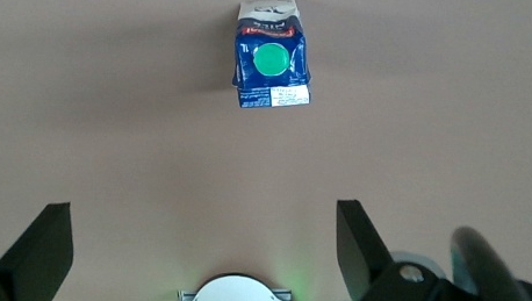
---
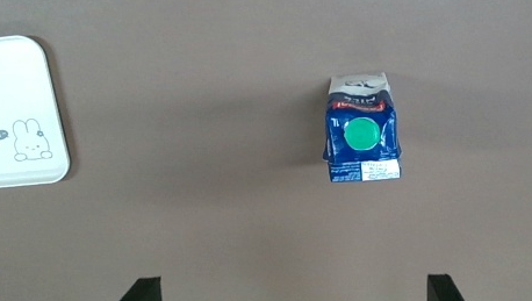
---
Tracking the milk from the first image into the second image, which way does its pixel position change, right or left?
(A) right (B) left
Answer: A
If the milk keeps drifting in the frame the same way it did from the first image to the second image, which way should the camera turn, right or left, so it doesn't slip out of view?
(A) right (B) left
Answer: A
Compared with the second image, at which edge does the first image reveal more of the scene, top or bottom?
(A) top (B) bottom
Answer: B
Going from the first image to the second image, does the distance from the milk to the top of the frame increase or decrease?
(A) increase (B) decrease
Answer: A
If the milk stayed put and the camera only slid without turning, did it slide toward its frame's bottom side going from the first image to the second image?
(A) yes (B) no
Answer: B
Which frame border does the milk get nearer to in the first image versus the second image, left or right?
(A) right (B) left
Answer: B
